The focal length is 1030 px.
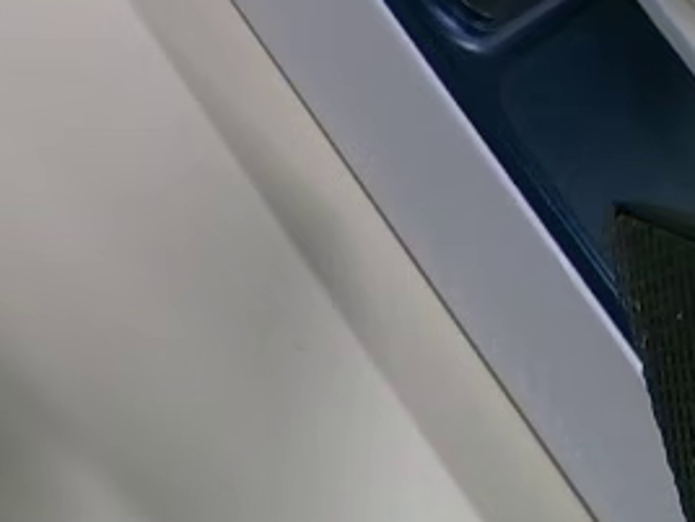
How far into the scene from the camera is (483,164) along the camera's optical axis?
13.5cm

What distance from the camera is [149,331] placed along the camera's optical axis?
0.369 feet

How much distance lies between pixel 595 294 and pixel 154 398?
0.058 m

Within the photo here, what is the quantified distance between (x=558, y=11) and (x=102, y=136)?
0.254 ft

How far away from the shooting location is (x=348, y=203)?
5.72 inches

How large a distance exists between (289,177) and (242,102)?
0.012 metres

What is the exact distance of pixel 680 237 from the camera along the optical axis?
9.4cm

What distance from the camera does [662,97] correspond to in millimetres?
174

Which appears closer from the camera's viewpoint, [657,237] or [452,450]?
[657,237]

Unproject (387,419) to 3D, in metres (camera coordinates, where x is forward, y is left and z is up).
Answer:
(0.133, -0.004, -0.020)

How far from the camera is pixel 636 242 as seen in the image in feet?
0.336

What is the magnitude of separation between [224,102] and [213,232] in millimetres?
21

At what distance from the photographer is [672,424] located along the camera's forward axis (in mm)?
97

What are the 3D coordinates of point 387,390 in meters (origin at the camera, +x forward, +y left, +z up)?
(0.135, -0.005, -0.016)

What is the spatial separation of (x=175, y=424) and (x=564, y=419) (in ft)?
0.186

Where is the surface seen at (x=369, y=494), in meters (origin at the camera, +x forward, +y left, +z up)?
(0.125, -0.002, -0.027)

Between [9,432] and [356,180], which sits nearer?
[9,432]

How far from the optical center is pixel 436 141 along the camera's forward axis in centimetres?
13.7

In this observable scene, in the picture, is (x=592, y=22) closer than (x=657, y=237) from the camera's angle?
No

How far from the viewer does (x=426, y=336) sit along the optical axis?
5.67 inches
